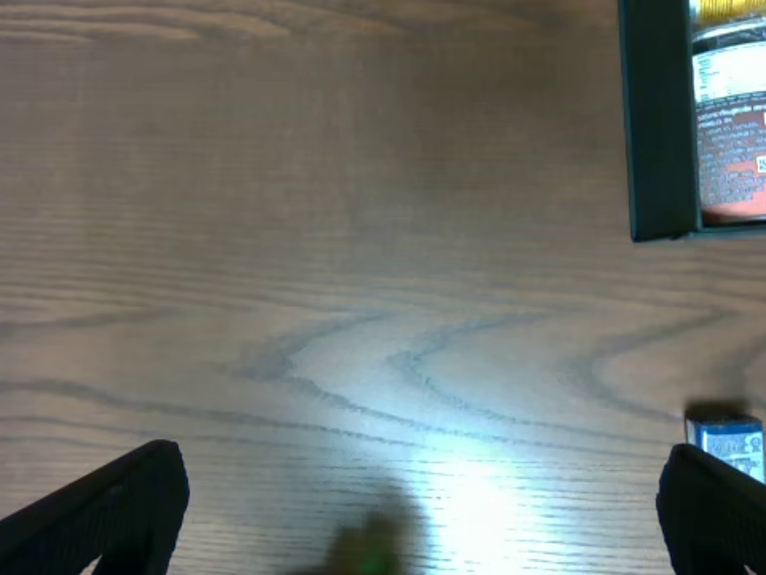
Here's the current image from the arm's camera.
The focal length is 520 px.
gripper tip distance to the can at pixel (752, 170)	10.1 inches
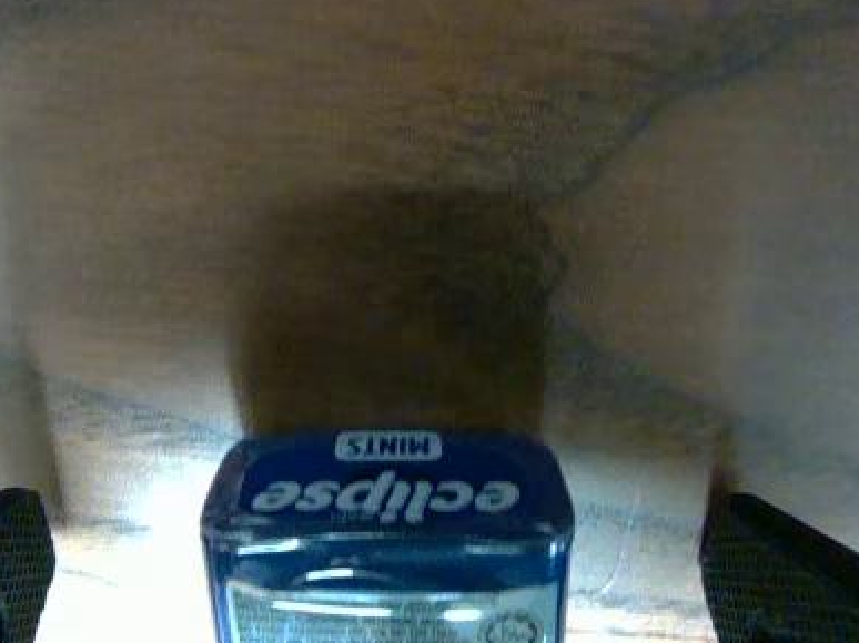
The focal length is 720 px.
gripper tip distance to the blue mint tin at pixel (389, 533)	0.9 inches
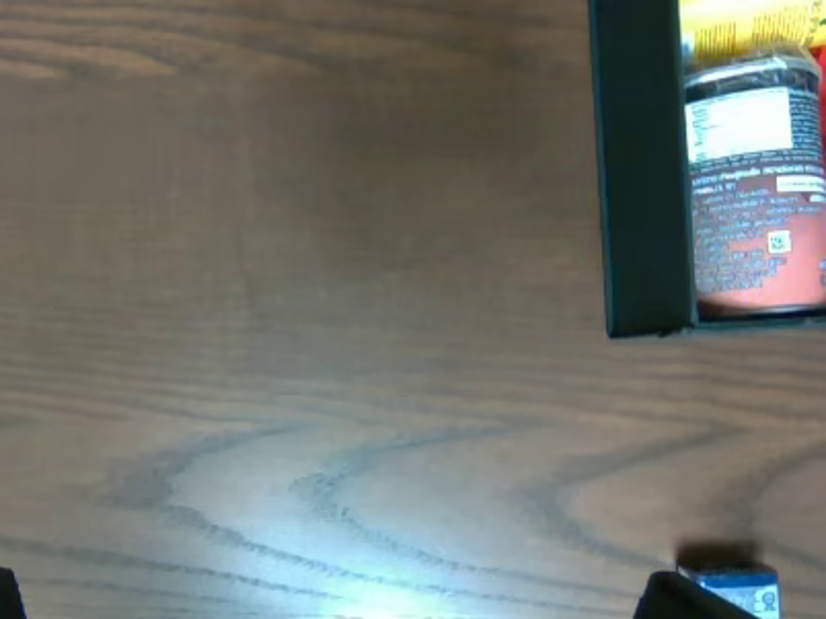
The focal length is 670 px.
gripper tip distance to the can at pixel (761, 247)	10.2 inches
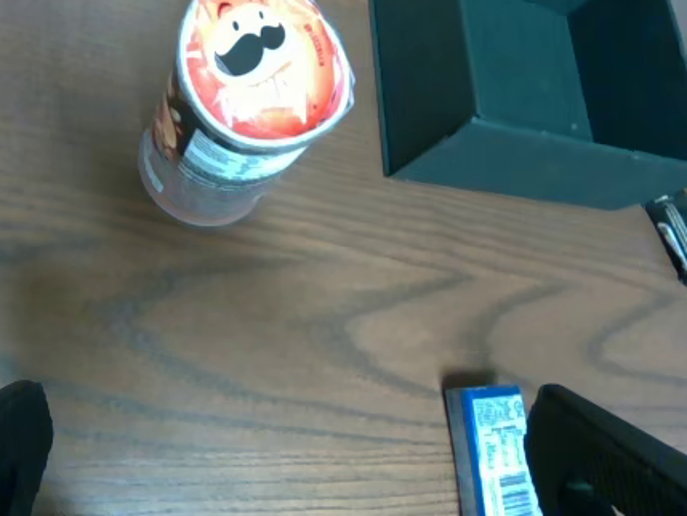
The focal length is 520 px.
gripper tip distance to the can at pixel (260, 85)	5.4 inches
